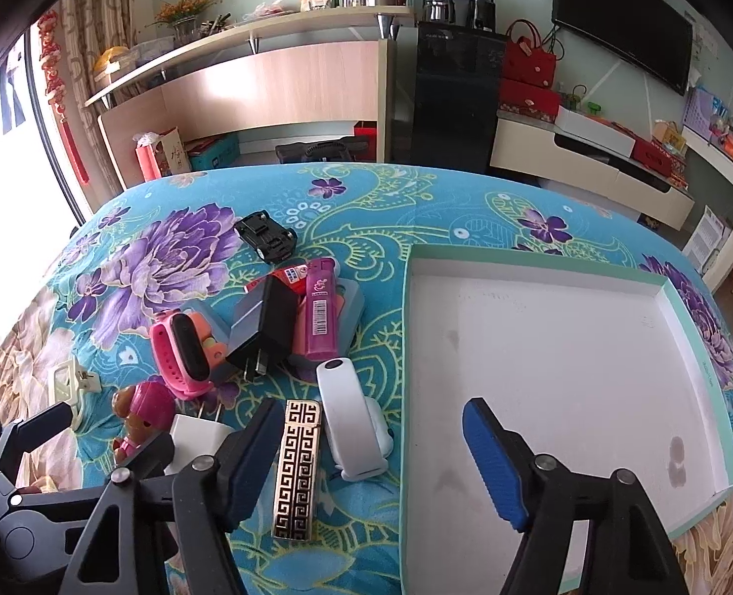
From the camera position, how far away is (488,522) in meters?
0.12

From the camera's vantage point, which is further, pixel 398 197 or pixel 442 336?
pixel 398 197

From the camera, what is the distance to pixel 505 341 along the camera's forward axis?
0.641 ft

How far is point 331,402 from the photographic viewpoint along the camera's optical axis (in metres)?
0.13

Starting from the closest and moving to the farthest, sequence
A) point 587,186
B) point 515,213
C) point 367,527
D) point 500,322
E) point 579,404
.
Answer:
1. point 367,527
2. point 579,404
3. point 500,322
4. point 515,213
5. point 587,186

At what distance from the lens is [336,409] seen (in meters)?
0.13

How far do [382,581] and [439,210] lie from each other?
1.021 feet

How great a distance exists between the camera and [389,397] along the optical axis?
175 millimetres

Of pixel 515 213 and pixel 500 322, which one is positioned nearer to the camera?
pixel 500 322

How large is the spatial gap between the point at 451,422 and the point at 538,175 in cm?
133.5

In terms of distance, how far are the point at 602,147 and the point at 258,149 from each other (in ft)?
5.86

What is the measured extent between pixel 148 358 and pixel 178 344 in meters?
0.07

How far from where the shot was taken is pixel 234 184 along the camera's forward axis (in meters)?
0.36

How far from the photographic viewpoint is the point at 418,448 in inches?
5.91

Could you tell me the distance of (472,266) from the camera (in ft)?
0.75

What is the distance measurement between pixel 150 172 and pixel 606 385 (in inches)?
63.13

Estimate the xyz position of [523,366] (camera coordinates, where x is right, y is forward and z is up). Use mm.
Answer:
(106, 181, -45)

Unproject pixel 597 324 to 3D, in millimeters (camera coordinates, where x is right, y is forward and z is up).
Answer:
(195, 201, -18)

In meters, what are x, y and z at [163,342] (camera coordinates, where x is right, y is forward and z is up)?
(-0.147, 0.182, -0.029)

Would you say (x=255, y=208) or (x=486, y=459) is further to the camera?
(x=255, y=208)

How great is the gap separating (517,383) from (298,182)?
314mm

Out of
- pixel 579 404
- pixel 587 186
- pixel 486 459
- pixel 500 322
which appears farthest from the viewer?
pixel 587 186

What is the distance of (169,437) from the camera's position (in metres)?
0.12
